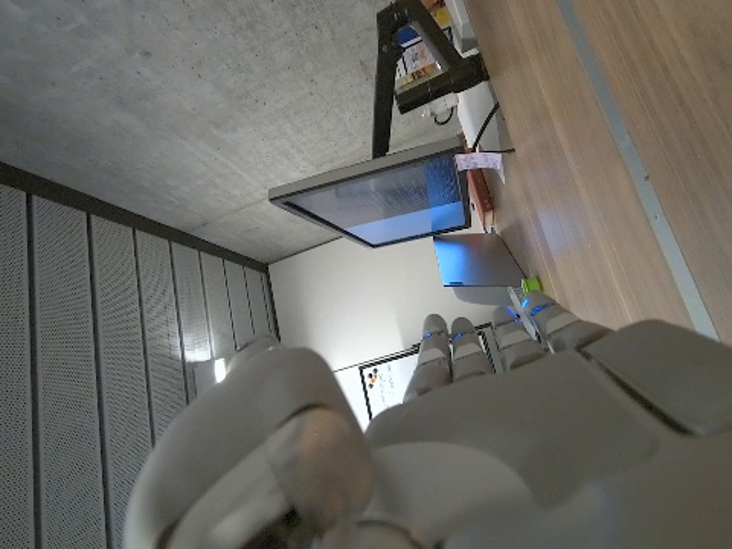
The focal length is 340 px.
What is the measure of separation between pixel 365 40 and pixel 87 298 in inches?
56.77

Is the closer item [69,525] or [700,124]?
[700,124]

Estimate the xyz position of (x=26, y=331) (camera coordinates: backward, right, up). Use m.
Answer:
(-1.271, -1.169, -0.187)

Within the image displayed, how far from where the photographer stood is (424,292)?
2362 mm

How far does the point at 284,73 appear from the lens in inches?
50.05

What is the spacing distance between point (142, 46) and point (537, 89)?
119.9cm

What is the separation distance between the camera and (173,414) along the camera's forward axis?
163.9cm

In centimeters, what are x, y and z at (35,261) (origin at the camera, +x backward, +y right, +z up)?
(-137.4, -122.1, 3.9)

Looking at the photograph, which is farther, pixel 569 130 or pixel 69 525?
pixel 69 525

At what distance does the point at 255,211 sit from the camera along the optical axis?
204.9 centimetres

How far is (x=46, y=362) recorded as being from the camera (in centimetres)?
128.5

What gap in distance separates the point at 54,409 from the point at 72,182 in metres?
0.86

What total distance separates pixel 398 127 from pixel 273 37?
70.5 cm

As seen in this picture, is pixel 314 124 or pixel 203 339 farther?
pixel 203 339

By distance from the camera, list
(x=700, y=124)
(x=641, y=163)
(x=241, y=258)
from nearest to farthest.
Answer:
(x=700, y=124) → (x=641, y=163) → (x=241, y=258)

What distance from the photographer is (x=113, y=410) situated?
142.2 cm

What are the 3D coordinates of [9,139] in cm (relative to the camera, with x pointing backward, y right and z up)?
(-130.7, -122.7, 42.5)

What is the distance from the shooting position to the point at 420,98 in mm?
662

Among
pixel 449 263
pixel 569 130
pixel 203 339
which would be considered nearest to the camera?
pixel 569 130

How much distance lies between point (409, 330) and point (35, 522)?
184.1cm

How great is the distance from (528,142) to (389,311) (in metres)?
1.99

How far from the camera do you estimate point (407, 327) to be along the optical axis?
234.1 cm

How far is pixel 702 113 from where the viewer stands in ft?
0.54
